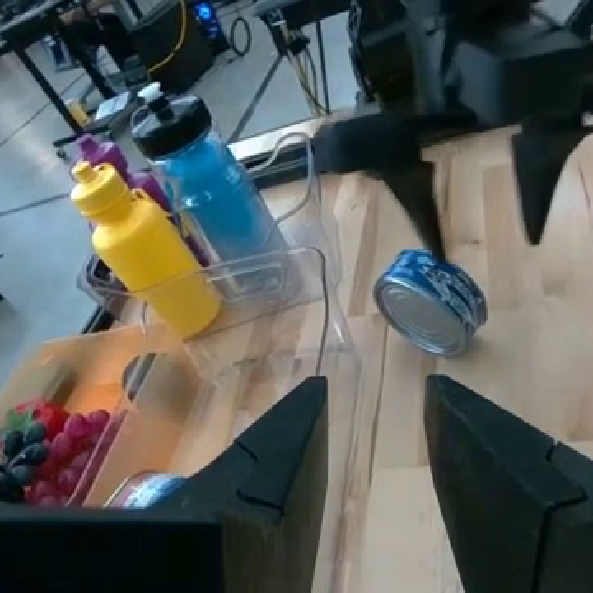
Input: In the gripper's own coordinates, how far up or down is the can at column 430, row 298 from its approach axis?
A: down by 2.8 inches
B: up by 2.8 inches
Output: A: down by 2.8 inches
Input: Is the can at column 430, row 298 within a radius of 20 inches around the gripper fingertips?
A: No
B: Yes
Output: B: Yes
